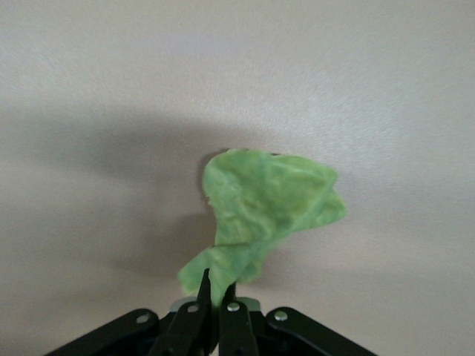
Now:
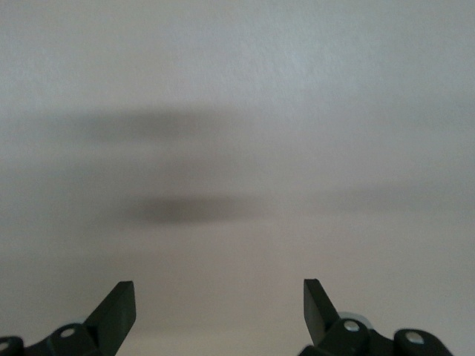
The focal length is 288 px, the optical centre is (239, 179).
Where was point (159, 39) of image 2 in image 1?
[182, 63]
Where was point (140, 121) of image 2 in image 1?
[117, 180]
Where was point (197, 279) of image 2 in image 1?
out of view
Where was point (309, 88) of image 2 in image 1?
[398, 194]
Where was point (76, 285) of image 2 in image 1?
out of view
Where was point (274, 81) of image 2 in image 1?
[347, 170]
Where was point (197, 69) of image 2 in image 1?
[230, 123]
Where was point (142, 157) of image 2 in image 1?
[105, 237]
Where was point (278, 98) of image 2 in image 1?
[347, 198]
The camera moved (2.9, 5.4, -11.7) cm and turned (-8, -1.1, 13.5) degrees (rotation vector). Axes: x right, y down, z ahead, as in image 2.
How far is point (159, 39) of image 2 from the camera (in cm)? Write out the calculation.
In image 1: (182, 63)
Lens distortion: small
With the camera's turn undone = (182, 63) rotated by (8, 1.1, -13.5) degrees = (152, 32)
Shift in x = 152 - 159 = -7 px, too small to triangulate
Estimated depth ≈ 27.6 cm
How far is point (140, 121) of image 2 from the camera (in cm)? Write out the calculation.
In image 1: (117, 180)
Lens distortion: small
With the camera's turn undone = (117, 180) rotated by (8, 1.1, -13.5) degrees = (122, 168)
Shift in y = 168 - 121 = 47 px
Pixels from centre = 168 - 179 = -11 px
Depth = (focal length × move down - pixels from centre × move ahead) / shift = (288 × 5.4 - (-11) × (-11.7)) / 47 = (1555.2 - 128.7) / 47 = 1426.5 / 47 = 30.4 cm
